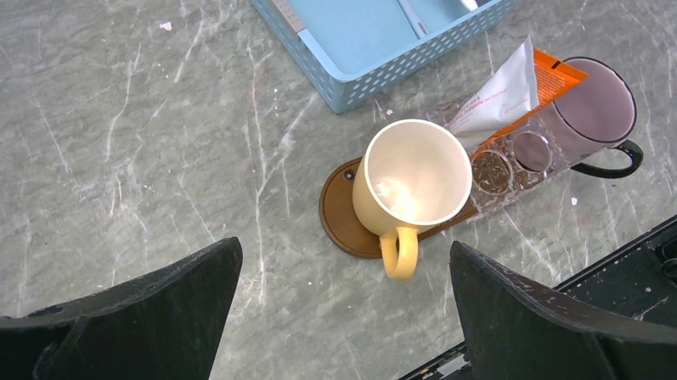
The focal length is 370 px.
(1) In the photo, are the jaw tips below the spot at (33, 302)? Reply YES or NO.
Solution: NO.
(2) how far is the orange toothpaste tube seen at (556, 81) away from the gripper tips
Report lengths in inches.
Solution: 8.3 in, roughly.
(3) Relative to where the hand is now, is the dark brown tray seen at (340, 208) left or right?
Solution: Pretty sure it's left.
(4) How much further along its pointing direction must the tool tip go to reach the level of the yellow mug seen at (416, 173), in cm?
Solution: Estimated 15.0 cm.
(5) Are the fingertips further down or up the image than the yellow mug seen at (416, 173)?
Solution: In the image, the fingertips appear further down.
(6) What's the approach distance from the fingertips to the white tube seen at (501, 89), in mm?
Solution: Estimated 141 mm.
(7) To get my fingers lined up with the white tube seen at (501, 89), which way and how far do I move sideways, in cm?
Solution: Maybe 10.2 cm to the right.
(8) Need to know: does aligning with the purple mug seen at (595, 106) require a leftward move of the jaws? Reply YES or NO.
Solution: NO
